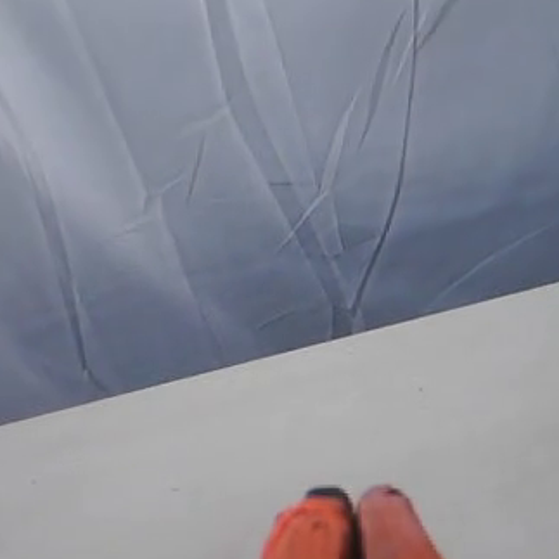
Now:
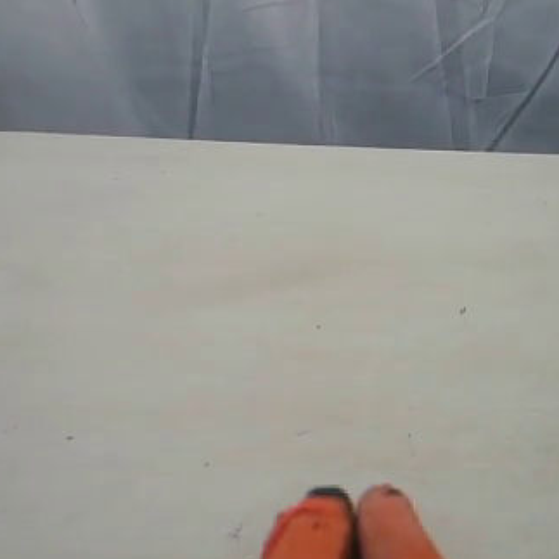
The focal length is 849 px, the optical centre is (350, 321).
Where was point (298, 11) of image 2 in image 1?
[150, 233]
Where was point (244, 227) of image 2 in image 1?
[163, 511]
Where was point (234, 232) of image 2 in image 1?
[155, 522]
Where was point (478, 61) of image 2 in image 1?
[327, 226]
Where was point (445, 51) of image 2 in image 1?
[295, 226]
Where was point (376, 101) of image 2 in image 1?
[246, 282]
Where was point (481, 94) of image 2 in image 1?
[339, 250]
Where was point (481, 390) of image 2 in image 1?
out of view
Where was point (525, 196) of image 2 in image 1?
[401, 386]
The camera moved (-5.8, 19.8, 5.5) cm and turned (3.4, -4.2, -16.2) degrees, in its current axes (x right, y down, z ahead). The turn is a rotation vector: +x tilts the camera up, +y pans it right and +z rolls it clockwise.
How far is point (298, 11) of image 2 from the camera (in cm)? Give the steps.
Same point in image 1: (150, 233)
Lens distortion: small
Without the rotation = (150, 233) rotated by (-3.4, 4.2, 16.2) degrees = (240, 241)
Shift in y = 241 − 11 = 230 px
Pixels from centre = 241 − 321 = -80 px
Depth = (focal length × move down − pixels from centre × move ahead) ÷ shift = (849 × 19.8 − (-80) × 5.5) ÷ 230 = (16810.2 − (-440)) ÷ 230 = 17250.2 ÷ 230 = 75.0 cm
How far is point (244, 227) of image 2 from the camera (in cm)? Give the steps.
Same point in image 1: (163, 511)
Lens distortion: small
Without the rotation = (163, 511) rotated by (-3.4, 4.2, 16.2) degrees = (172, 509)
Shift in y = 509 − 227 = 282 px
Pixels from centre = 509 − 321 = 188 px
Depth = (focal length × move down − pixels from centre × move ahead) ÷ shift = (849 × 19.8 − 188 × 5.5) ÷ 282 = (16810.2 − 1034) ÷ 282 = 15776.2 ÷ 282 = 55.9 cm
